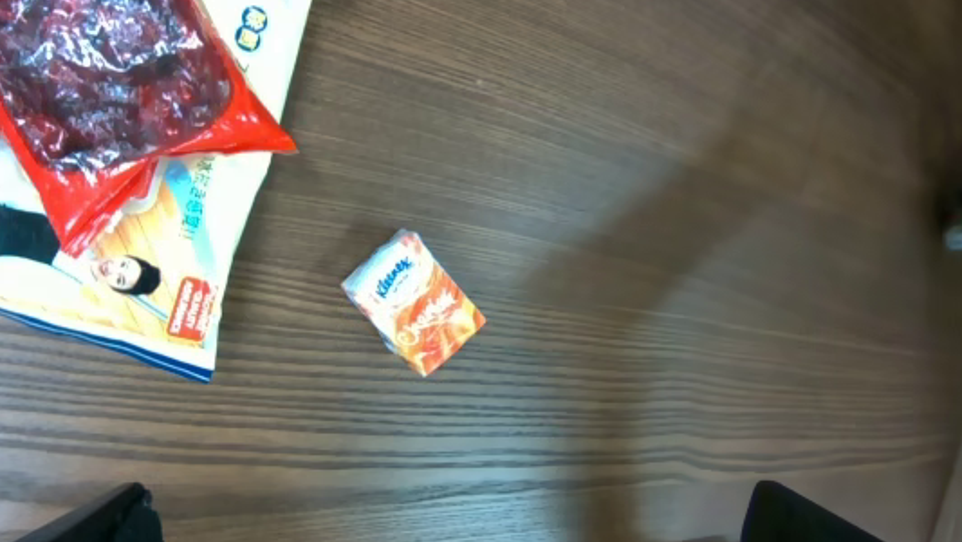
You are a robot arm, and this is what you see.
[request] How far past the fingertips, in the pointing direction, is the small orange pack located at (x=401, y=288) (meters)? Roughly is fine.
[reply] 0.23 meters
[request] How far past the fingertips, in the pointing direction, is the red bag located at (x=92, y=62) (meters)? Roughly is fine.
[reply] 0.17 meters
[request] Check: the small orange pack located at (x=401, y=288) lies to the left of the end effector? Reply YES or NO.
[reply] YES
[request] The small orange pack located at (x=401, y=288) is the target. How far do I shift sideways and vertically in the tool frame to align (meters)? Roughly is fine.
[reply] left 0.03 meters, then down 0.06 meters
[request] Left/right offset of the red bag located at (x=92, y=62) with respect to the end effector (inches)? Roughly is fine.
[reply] left 5 inches
